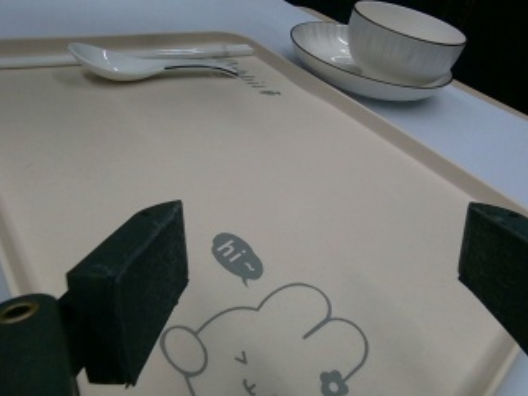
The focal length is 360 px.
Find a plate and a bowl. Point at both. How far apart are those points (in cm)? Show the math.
Plate: pixel (319, 37), depth ≈ 43.5 cm
Bowl: pixel (406, 45), depth ≈ 31.5 cm
Offset in the image plane ≈ 9.1 cm
Depth offset = 43.5 - 31.5 = 12.0 cm
Straight-line distance = √(offset in the image plane² + depth offset²) = √(9.1² + 12.0²) = 15.1 cm
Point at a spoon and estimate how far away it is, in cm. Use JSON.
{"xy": [113, 65], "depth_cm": 29.3}
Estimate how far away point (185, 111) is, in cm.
27.3
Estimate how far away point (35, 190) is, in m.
0.19
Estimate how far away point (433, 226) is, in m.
0.22
